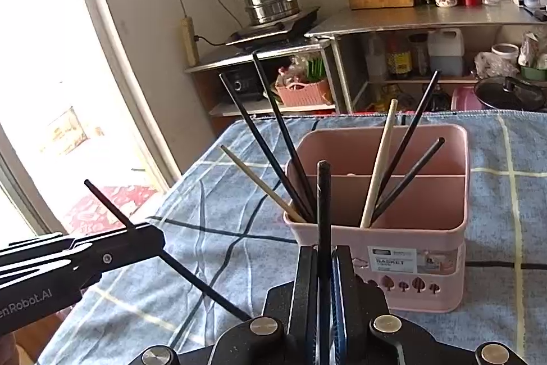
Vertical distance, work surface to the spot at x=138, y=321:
0 centimeters
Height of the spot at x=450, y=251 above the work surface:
8 centimeters
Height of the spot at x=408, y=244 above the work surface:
9 centimeters
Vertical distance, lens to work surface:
29 centimeters
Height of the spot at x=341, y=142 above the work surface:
12 centimeters
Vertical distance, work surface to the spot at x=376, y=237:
10 centimeters
